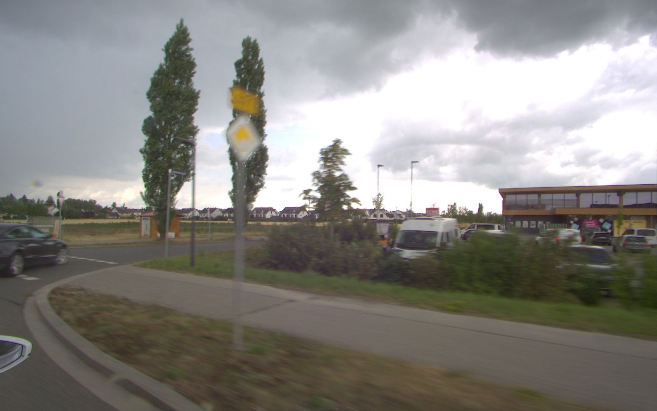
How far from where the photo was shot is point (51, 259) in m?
11.0

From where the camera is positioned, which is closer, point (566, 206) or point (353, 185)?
point (353, 185)

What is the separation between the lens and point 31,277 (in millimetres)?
8802

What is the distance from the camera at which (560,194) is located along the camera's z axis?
60427 mm

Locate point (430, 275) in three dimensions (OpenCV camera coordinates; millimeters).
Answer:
(3003, 1803, 9951)

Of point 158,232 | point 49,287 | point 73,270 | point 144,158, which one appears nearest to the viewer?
point 49,287

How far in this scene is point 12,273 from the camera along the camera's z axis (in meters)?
8.82

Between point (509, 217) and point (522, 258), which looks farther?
point (509, 217)

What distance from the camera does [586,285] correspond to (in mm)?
9518

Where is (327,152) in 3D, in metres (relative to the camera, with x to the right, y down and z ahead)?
(-0.07, -2.27, 13.39)

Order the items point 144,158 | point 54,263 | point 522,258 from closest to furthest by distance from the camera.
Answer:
point 522,258 → point 54,263 → point 144,158

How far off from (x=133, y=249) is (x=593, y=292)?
67.1ft

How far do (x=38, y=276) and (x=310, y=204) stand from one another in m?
8.85

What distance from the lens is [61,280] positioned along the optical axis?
27.9 feet

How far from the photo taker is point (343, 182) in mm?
13488

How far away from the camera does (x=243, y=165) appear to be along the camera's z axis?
94.1ft

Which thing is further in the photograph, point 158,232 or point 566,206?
point 566,206

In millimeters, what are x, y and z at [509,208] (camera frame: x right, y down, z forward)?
(34573, -681, 64512)

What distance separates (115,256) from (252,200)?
50.8 ft

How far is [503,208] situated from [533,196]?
5.39 metres

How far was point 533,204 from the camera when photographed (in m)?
62.4

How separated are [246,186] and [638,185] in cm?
6053

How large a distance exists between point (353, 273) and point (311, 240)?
179cm
